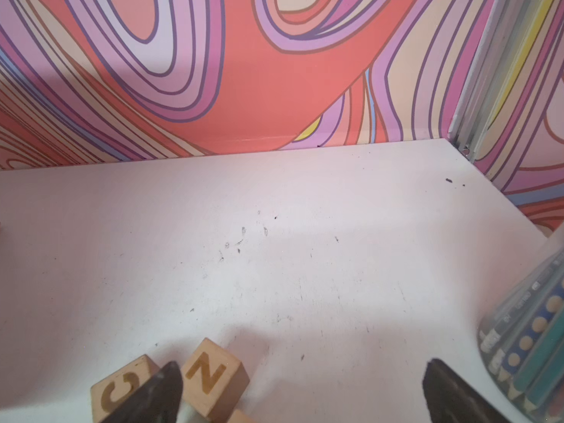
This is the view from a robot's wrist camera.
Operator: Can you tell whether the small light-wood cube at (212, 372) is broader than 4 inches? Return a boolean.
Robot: False
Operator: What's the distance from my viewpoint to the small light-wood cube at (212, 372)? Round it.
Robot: 6 inches or so.
